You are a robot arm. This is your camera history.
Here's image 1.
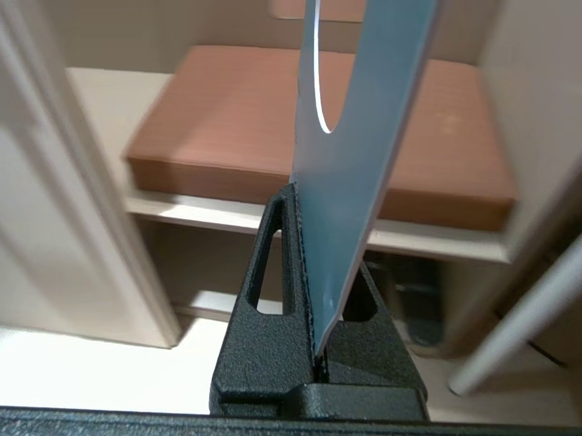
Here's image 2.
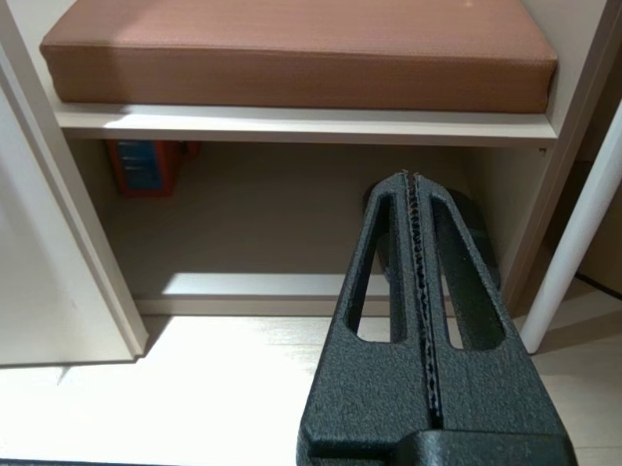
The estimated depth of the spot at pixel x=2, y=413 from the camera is 33.7 in.
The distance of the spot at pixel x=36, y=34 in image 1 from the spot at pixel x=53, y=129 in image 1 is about 4.5 in.
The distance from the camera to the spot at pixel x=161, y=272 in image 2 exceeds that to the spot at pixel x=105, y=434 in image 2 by 5.9 in.
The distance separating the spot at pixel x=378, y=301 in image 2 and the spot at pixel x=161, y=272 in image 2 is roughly 16.2 in.
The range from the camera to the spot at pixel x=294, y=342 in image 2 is 36.6 in.
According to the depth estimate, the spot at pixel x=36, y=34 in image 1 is 15.9 in from the camera.
